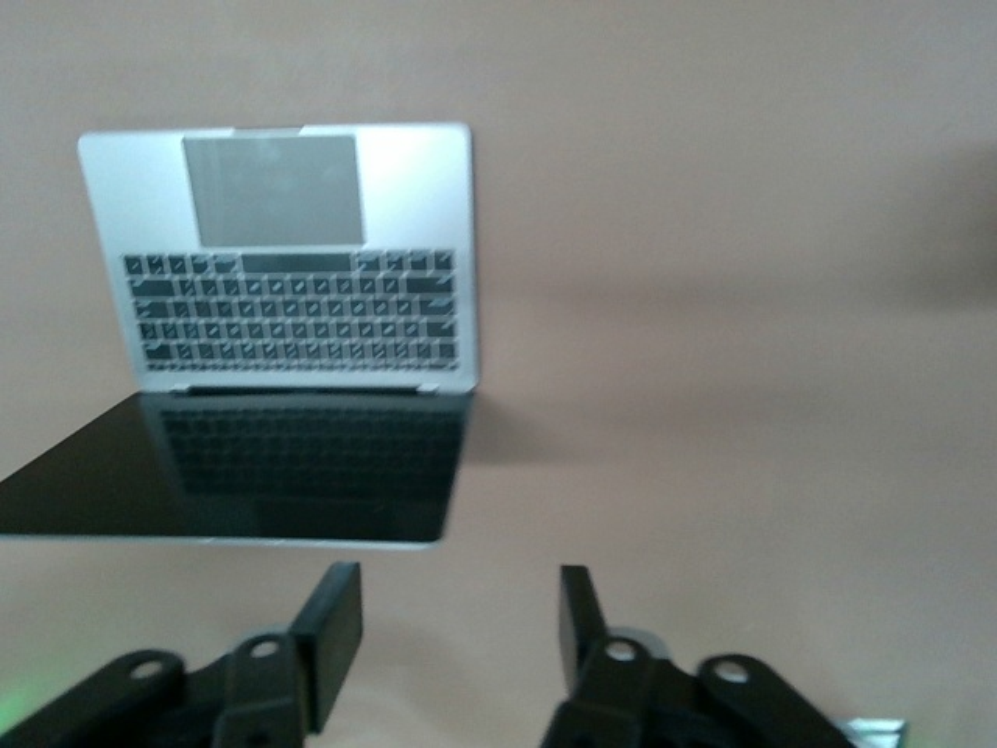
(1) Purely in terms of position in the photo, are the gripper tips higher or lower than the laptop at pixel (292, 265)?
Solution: The gripper tips are lower in the photo.
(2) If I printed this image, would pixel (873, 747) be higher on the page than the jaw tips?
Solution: No.
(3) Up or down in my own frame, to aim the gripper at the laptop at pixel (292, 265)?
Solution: Go up.
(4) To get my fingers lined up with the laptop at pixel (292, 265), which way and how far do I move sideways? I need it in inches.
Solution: Should be 6.1 in to the left.
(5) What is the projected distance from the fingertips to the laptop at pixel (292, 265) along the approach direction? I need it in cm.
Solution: Approximately 33.7 cm.
